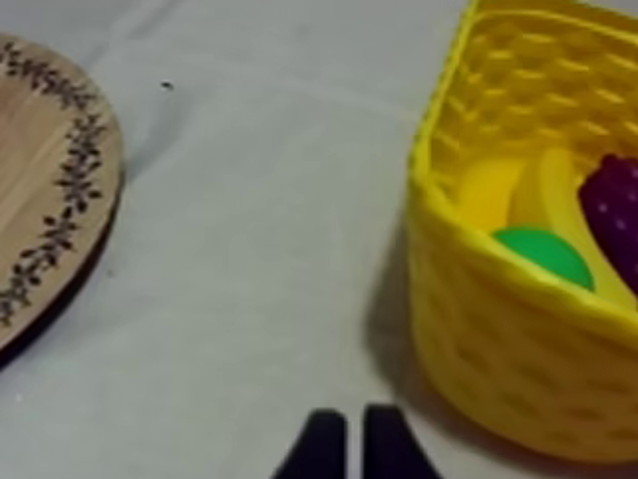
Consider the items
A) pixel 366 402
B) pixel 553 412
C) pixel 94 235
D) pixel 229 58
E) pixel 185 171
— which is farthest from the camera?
pixel 229 58

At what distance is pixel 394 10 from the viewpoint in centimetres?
55.8

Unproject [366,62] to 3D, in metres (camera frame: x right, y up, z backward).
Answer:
(0.031, 0.117, -0.501)

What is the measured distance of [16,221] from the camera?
0.354 metres

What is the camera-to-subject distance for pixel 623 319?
223 mm

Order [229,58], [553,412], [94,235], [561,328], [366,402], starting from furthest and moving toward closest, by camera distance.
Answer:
[229,58] → [94,235] → [366,402] → [553,412] → [561,328]

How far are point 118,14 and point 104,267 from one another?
23.5 centimetres

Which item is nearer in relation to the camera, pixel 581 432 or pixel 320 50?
pixel 581 432

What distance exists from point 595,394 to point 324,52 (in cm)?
31.8

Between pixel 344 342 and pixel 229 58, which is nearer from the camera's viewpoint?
pixel 344 342

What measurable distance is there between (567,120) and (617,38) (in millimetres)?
58

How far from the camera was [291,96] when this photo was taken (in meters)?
0.462

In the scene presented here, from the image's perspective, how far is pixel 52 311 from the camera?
1.077 feet

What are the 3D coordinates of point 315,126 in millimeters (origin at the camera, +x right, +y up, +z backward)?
(-3, 66, -446)

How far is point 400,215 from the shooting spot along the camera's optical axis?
401 millimetres

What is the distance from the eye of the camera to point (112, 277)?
1.141 ft

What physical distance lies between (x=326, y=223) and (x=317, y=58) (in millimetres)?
153

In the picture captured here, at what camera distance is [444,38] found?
0.538 m

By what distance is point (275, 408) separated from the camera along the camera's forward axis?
0.310m

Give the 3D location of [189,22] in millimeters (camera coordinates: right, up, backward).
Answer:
(-90, 148, -512)

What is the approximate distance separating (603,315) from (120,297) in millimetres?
211

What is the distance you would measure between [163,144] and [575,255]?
22.6cm

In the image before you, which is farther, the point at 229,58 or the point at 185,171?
the point at 229,58
